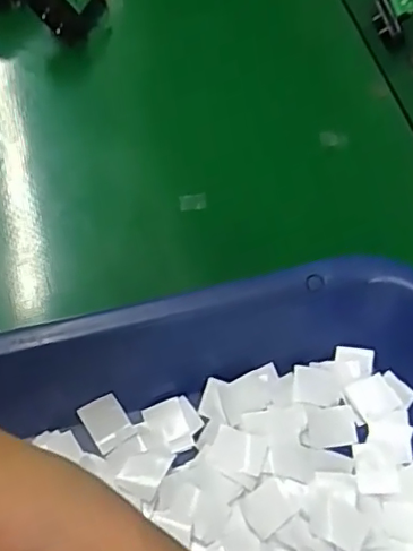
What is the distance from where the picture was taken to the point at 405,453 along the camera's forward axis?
246 mm

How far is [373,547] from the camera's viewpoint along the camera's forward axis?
229 millimetres

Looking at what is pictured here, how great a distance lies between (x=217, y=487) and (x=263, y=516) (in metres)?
0.019

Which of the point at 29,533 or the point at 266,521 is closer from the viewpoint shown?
the point at 29,533

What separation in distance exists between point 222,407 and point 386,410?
0.064 m

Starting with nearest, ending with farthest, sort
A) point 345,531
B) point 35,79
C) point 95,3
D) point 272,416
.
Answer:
point 345,531, point 272,416, point 95,3, point 35,79

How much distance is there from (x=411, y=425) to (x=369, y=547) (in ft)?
0.162

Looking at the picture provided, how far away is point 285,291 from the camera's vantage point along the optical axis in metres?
0.249

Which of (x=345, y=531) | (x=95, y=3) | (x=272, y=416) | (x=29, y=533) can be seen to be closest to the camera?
(x=29, y=533)

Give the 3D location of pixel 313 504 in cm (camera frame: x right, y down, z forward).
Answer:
(3.9, 8.2, 23.5)

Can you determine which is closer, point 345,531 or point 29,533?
point 29,533

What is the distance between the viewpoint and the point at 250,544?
22.6cm

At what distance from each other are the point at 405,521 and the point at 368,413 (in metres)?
0.042

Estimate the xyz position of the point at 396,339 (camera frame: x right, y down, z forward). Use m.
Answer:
(0.075, 0.025, 0.258)

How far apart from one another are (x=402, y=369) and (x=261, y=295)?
0.212 ft

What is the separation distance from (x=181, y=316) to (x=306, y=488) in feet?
0.254

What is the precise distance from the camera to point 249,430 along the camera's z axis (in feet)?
0.818

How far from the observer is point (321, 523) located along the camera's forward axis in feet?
0.752

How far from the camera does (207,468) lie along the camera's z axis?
24.0cm

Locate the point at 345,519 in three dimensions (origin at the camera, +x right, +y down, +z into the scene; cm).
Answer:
(4.9, 8.6, 22.8)

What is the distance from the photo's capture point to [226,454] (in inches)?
9.58

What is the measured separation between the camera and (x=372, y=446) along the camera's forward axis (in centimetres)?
25.0

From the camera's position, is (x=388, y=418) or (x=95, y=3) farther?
(x=95, y=3)
